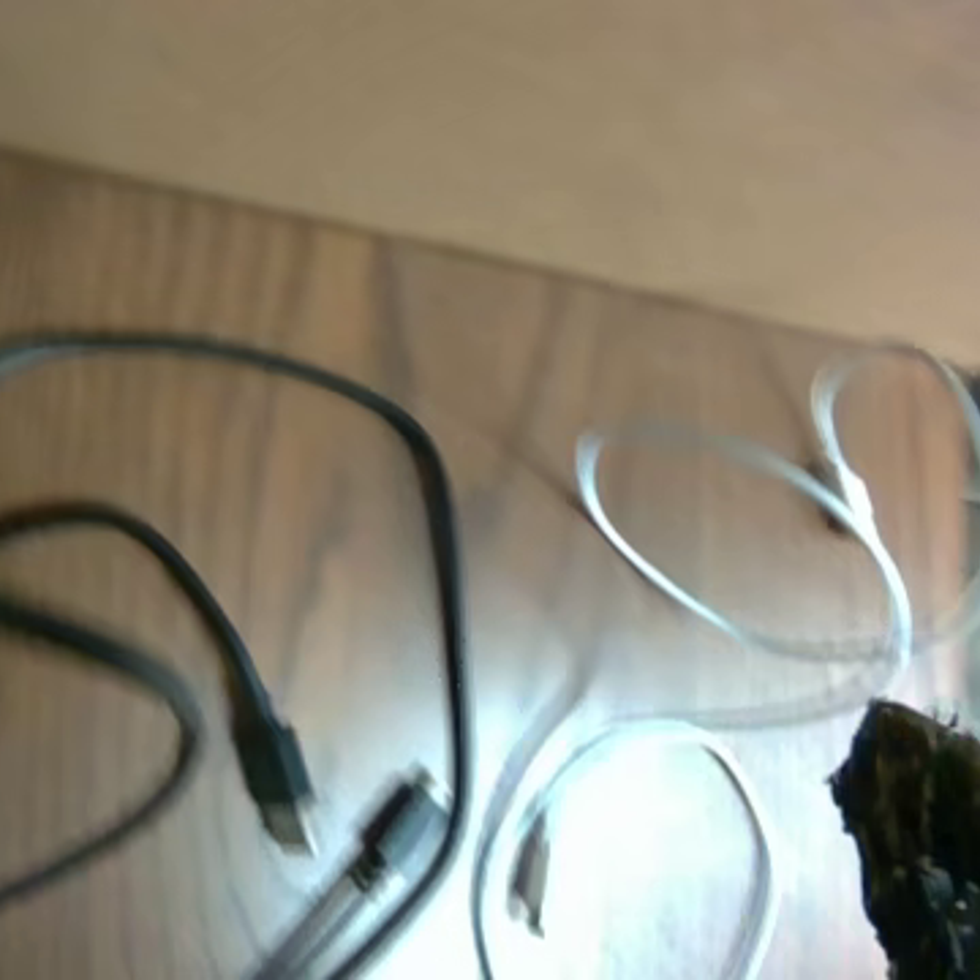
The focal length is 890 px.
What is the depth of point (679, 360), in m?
0.298
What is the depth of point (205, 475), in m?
0.232
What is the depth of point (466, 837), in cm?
25.6
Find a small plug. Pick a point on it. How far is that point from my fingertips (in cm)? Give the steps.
Where the fingertips would meet: pixel (382, 810), depth: about 9.5 cm
Small plug: pixel (268, 749), depth: about 23.1 cm
Forward = object depth - fingertip depth = 23.1 - 9.5 = 13.6 cm
Right of the fingertips: about -3.0 cm
Down from the fingertips: about 3.4 cm
Distance = sqrt(forward^2 + right^2 + down^2) = sqrt(13.6^2 + (-3.0)^2 + 3.4^2) = 14.3 cm
